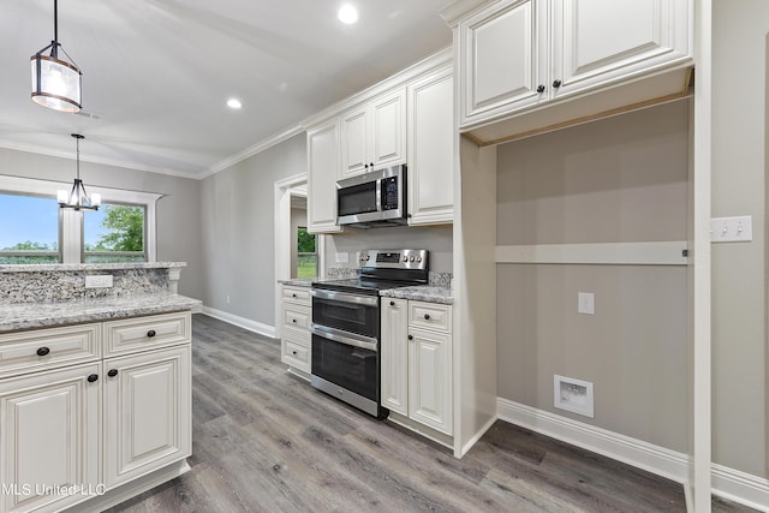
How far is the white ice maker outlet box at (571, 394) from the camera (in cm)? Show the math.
Opposite edges: (554, 375), (593, 417)
Physical span ≈ 36.0 cm
Apparent span = √((593 - 554)² + (417 - 375)²) = 57 px
Focal length ≈ 330 px
Distance from the camera = focal length · physical span / apparent span = 330 · 36.0 / 57 = 208.4 cm
